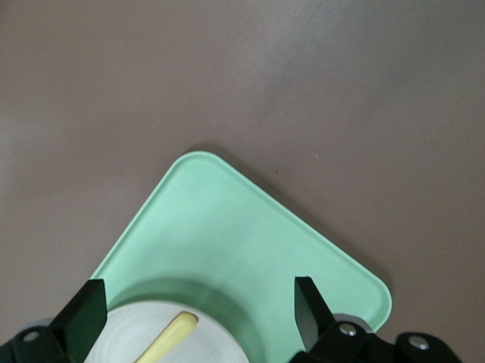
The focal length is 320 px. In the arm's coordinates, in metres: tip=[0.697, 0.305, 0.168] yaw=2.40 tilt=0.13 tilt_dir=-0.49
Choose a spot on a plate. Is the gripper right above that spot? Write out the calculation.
Plate: pixel (133, 325)
Spot straight below the gripper: (229, 200)
Error right in the image ≈ -0.107 m
Error up in the image ≈ -0.143 m
Image right, in the arm's axes = (cos(yaw), sin(yaw)) = (cos(2.40), sin(2.40)) = (-0.737, 0.675)
Image up, in the arm's axes = (-sin(yaw), cos(yaw)) = (-0.675, -0.737)
Move = error right · image right + error up · image up = -0.107 · (-0.737, 0.675) + (-0.143) · (-0.675, -0.737) = (0.175, 0.033) m
Target = tip + move = (0.697, 0.305) + (0.175, 0.033) = (0.872, 0.338) m
Distance to move = √(0.175² + 0.033²) = 0.178 m
Lined up (within 0.02 m)? 0.178 ≥ 0.02, so no
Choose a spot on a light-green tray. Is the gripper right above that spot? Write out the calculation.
Light-green tray: pixel (209, 244)
Spot straight below the gripper: (229, 200)
Error right in the image ≈ -0.022 m
Error up in the image ≈ -0.049 m
Image right, in the arm's axes = (cos(yaw), sin(yaw)) = (cos(2.40), sin(2.40)) = (-0.737, 0.675)
Image up, in the arm's axes = (-sin(yaw), cos(yaw)) = (-0.675, -0.737)
Move = error right · image right + error up · image up = -0.022 · (-0.737, 0.675) + (-0.049) · (-0.675, -0.737) = (0.049, 0.021) m
Target = tip + move = (0.697, 0.305) + (0.049, 0.021) = (0.746, 0.326) m
Distance to move = √(0.049² + 0.021²) = 0.053 m
Lined up (within 0.02 m)? 0.053 ≥ 0.02, so no
